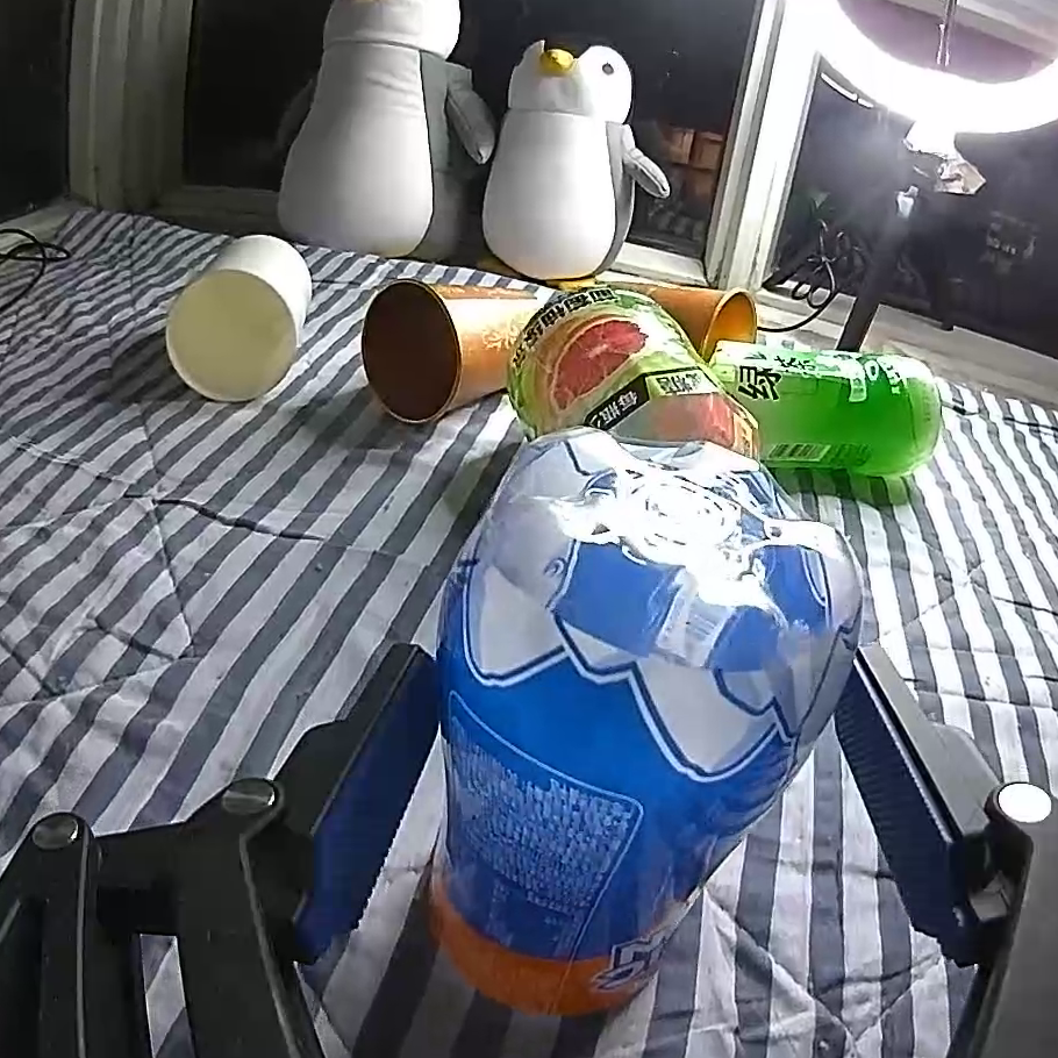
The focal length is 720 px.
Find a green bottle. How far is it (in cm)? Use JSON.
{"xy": [865, 414], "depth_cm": 34.5}
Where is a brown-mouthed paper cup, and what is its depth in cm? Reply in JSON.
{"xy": [433, 347], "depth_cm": 33.4}
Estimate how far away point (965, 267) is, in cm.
62.6
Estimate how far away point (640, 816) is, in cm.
8.7
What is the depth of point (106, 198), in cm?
63.3
